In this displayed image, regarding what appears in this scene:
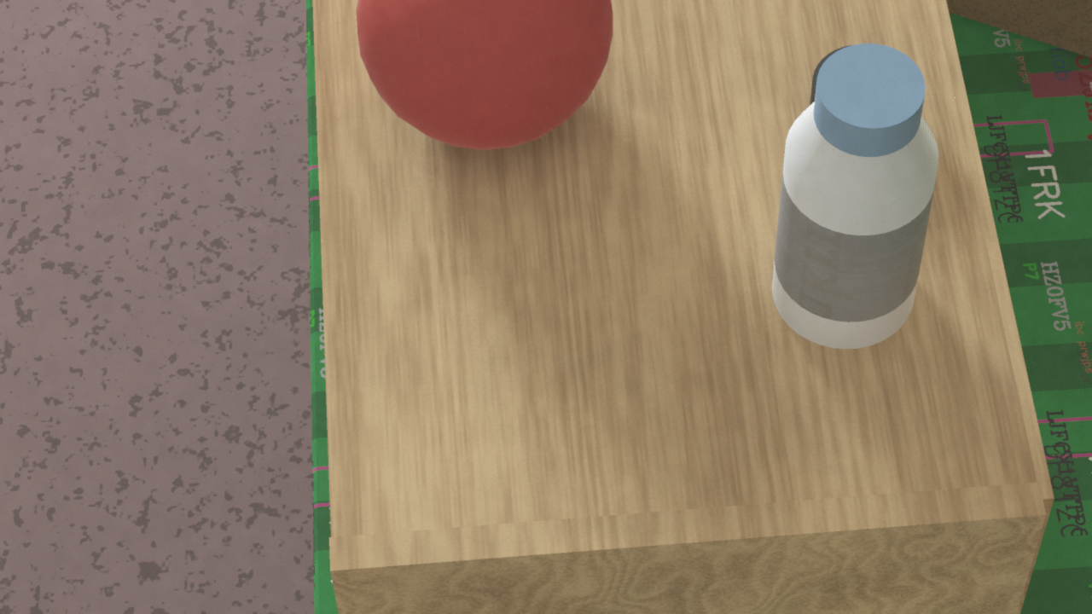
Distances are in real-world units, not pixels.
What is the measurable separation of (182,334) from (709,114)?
1.154m

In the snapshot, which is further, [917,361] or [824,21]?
[824,21]

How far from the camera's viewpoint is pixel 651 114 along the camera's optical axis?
82.5cm

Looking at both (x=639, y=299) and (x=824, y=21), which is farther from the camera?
(x=824, y=21)

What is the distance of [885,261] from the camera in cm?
73.6

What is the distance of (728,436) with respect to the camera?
75.7cm

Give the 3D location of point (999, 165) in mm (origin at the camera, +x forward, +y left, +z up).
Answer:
(1149, -205, 64)

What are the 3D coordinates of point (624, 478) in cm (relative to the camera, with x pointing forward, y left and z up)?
(74.9, -2.3, -5.1)

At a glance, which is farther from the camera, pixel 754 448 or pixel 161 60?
pixel 161 60

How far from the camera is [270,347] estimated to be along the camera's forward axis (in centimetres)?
191.9

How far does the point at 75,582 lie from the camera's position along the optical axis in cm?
181.0

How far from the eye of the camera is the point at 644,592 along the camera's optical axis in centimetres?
76.0

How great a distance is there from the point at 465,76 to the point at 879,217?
0.136 meters

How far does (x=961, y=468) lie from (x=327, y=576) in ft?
1.199

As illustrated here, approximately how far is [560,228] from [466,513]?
106mm

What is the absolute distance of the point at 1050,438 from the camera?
3.508 feet

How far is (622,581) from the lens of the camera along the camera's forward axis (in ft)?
2.470

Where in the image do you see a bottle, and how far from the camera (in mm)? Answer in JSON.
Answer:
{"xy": [855, 200], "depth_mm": 713}
